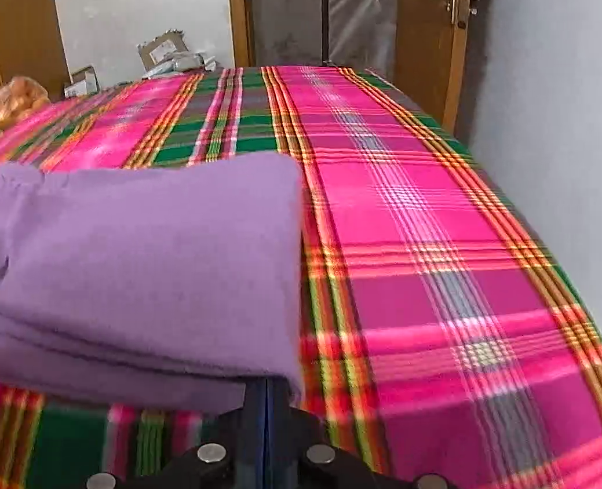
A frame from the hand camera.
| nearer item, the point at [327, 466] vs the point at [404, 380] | the point at [327, 466] |
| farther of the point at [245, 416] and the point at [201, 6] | the point at [201, 6] |
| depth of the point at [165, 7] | 144.1 cm |
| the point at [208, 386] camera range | 13.0 cm |
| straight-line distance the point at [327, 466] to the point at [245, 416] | 2.9 cm |
